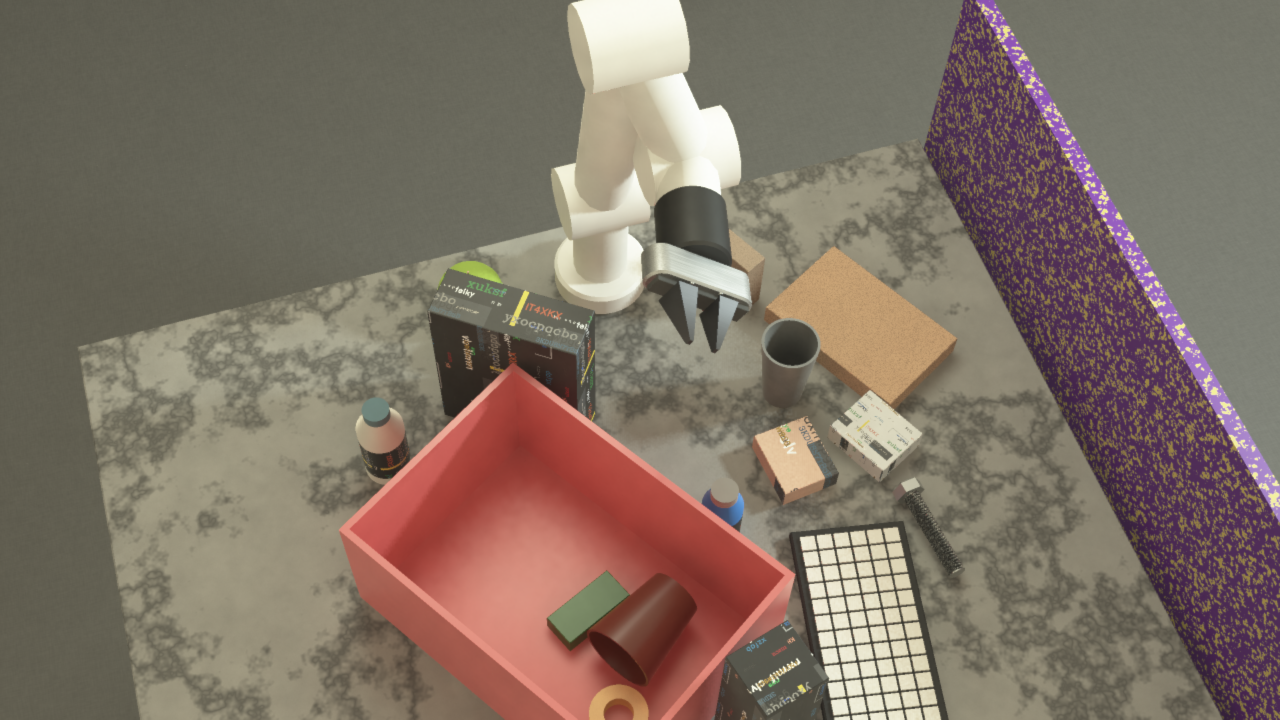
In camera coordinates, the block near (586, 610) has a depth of 1.73 m.
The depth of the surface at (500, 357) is 1.73 m.
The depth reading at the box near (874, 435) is 1.85 m.
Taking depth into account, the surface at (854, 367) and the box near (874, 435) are 0.09 m apart.
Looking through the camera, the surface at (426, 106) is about 3.07 m away.
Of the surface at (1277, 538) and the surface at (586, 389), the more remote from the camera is the surface at (586, 389).
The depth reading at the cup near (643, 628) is 1.66 m.
